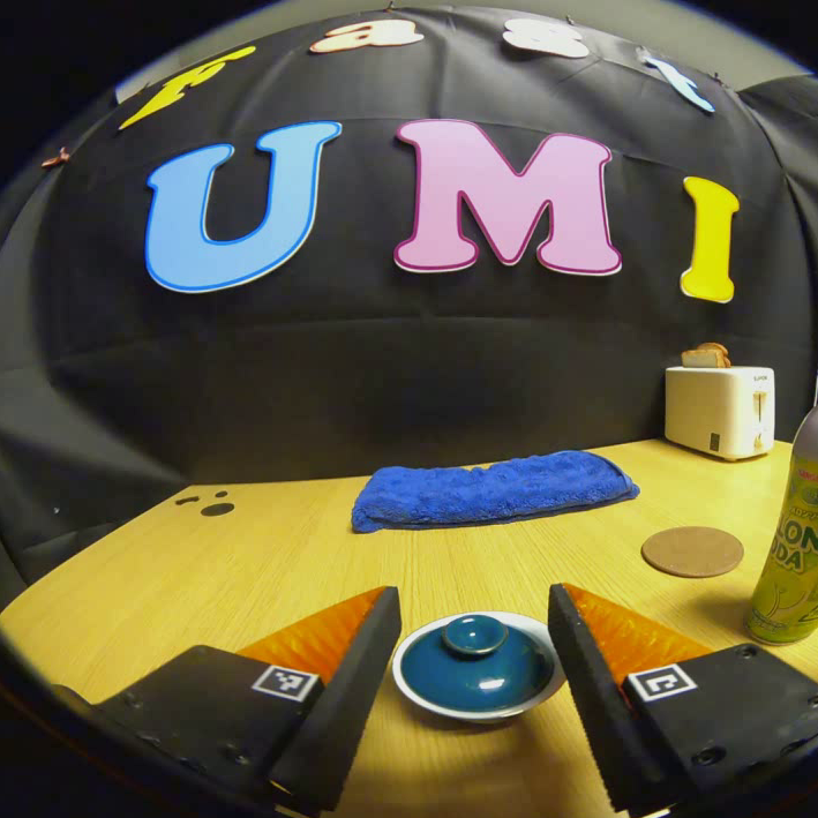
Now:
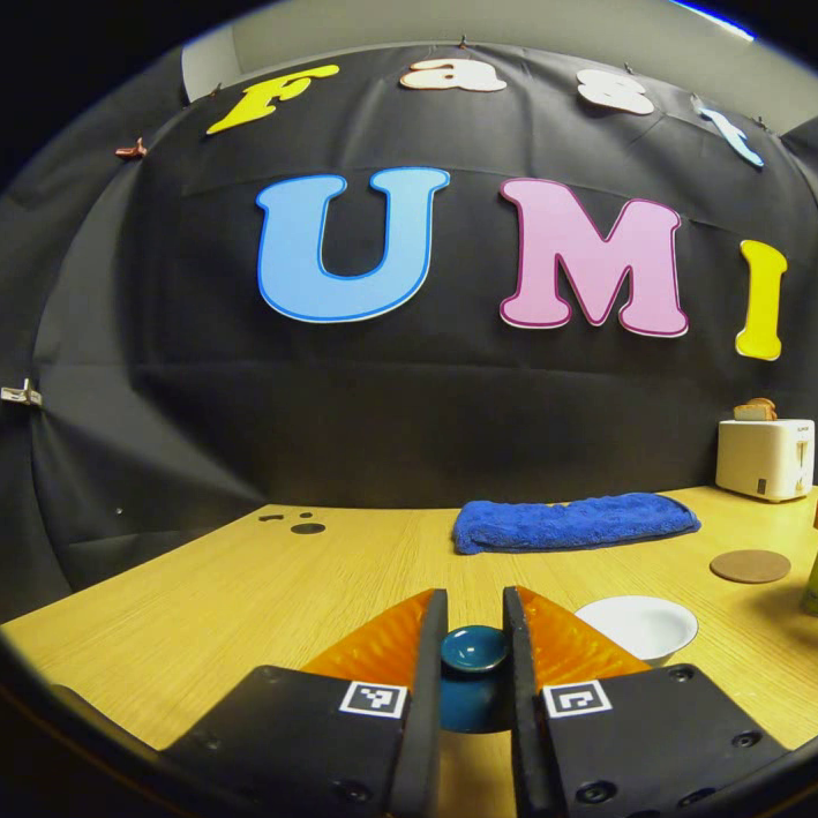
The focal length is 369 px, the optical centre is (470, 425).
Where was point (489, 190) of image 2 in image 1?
[385, 135]
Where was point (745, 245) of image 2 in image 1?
[690, 181]
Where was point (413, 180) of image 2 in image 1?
[301, 135]
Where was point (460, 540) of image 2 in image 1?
[356, 516]
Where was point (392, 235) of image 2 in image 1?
[276, 193]
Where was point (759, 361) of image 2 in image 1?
[709, 303]
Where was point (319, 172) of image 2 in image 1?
[209, 143]
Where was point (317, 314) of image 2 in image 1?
[201, 283]
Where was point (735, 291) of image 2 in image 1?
[678, 228]
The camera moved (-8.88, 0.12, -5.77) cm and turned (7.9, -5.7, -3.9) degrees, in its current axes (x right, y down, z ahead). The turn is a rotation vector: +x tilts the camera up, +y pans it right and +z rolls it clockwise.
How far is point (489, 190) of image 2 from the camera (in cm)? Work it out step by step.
Same point in image 1: (385, 135)
Lens distortion: too large to triangulate
Depth ≈ 52.1 cm
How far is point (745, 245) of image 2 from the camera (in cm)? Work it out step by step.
Same point in image 1: (690, 181)
Lens distortion: too large to triangulate
Depth ≈ 53.3 cm
